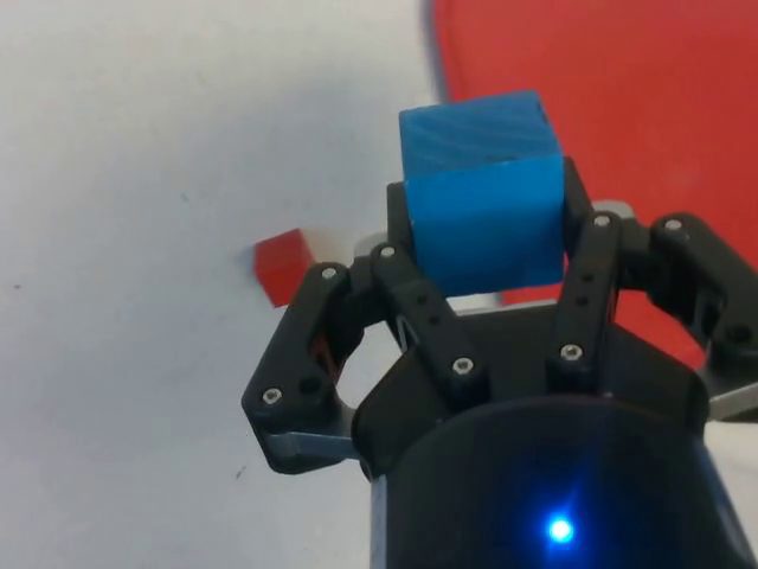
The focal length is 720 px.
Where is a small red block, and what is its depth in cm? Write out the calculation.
Location: (282, 260)
Edges: (257, 279), (311, 258)
Span in the image = √((311 - 257)² + (279 - 258)²) = 58 px
Real span ≈ 3.3 cm
Depth = focal length · real span / span in the image = 720 · 3.3 / 58 = 41.0 cm
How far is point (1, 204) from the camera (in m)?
0.387
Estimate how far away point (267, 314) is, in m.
0.462
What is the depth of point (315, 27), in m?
0.352
